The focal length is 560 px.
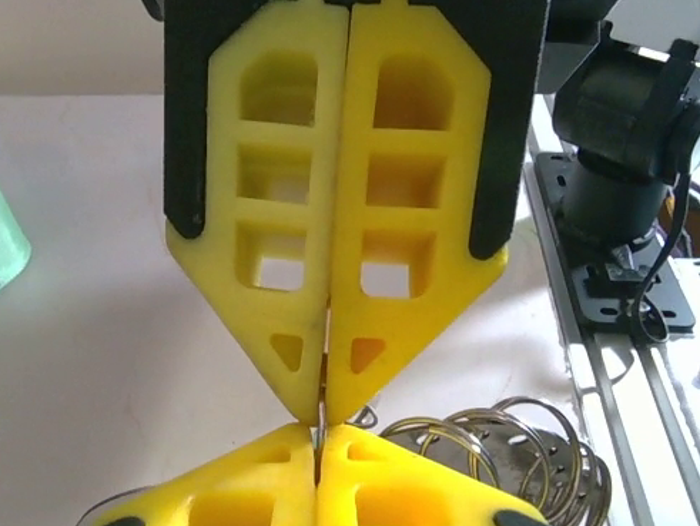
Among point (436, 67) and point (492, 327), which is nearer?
point (436, 67)

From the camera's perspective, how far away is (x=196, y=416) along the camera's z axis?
1.074 ft

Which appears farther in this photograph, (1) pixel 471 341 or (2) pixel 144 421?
(1) pixel 471 341

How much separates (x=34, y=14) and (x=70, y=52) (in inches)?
2.28

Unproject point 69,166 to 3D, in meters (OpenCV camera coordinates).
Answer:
(-0.277, -0.095, 0.530)

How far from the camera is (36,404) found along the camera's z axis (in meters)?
0.335

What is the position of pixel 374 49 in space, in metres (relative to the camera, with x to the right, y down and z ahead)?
(0.003, -0.028, 0.073)

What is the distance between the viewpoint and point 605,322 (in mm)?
365

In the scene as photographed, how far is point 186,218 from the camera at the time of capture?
3.07 inches

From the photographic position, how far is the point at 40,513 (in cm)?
28.6

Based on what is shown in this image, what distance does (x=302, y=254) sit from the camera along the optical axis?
0.277 ft

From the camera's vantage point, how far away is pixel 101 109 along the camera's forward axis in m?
0.616

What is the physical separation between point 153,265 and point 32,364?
0.110m

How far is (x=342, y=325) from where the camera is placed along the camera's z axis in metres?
0.082

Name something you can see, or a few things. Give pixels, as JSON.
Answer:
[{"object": "keyring", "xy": [538, 455]}]

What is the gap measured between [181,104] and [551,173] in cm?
45.5

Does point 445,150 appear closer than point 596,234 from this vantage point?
Yes
